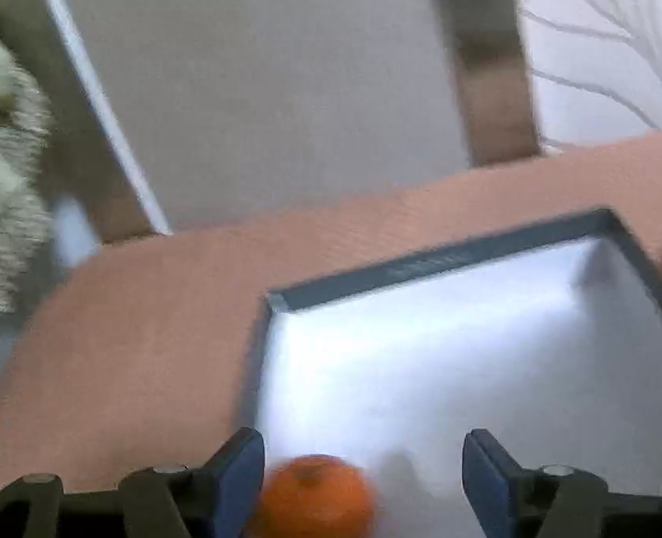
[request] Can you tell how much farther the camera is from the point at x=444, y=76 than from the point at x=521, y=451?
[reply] about 21.7 cm
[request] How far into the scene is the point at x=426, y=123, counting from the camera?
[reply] about 45.7 cm
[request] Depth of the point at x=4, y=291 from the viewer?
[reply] about 44.4 cm
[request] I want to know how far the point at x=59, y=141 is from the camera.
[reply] about 47.5 cm
